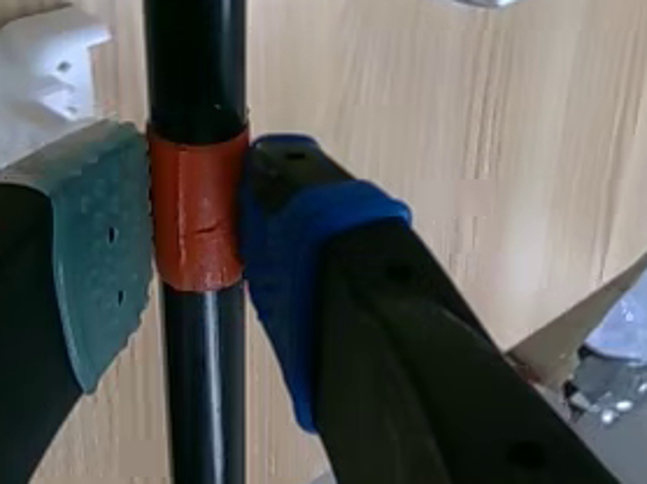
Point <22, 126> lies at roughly 23.3 centimeters from the camera.
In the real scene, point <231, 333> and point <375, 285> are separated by 4.2 centimeters, point to point.
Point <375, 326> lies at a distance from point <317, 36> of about 27.6 centimeters.
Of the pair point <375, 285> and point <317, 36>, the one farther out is point <317, 36>.
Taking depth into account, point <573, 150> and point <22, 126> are 36.1 centimeters apart.
